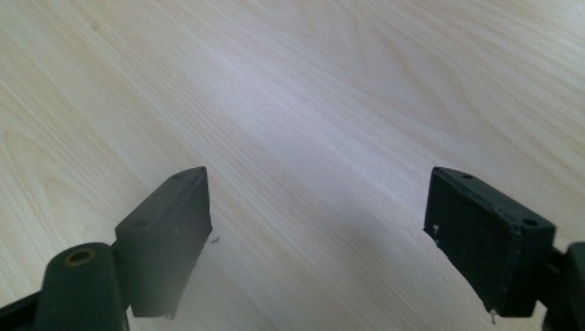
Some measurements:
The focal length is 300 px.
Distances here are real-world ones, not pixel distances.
Between the spot at pixel (193, 297) and the spot at pixel (555, 32), how far is it? Reply in plain English. Answer: The distance from the spot at pixel (555, 32) to the spot at pixel (193, 297) is 23.5 cm.
What's the camera depth reading for the spot at pixel (559, 157)? Reply in plain English. Answer: In camera coordinates, the spot at pixel (559, 157) has a depth of 14.6 cm.
Find the depth of the spot at pixel (193, 297). Reply in plain English. Answer: From where the picture was taken, the spot at pixel (193, 297) is about 14.3 cm away.
What is the distance between the camera and the spot at pixel (555, 32)? Reply in plain English. Answer: The photo places the spot at pixel (555, 32) at a depth of 16.2 cm.
how far away is the spot at pixel (186, 251) from the camera in this shot
Reply in plain English. Answer: The z-distance from the camera to the spot at pixel (186, 251) is 8.0 cm.
For this image, determine the depth of the spot at pixel (173, 108). Reply in plain English. Answer: The spot at pixel (173, 108) appears at a camera distance of 16.9 cm.
Which is the closer of the two, the spot at pixel (382, 31) or the spot at pixel (206, 233)? Reply in plain English. Answer: Looking at the spot at pixel (382, 31) and the spot at pixel (206, 233), the camera sits closer to the spot at pixel (206, 233).
How far from the spot at pixel (186, 251) is the spot at pixel (206, 233)? Reply in plain English. Answer: distance from the spot at pixel (206, 233) to the spot at pixel (186, 251) is roughly 1.5 cm
